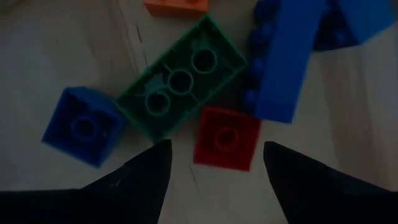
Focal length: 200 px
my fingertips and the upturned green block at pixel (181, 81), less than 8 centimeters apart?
Yes.
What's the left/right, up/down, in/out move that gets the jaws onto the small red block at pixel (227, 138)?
0.4 centimeters to the right, 0.4 centimeters up, 0.2 centimeters forward.
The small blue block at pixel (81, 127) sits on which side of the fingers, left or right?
Left.
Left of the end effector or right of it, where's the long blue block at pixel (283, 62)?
Right.
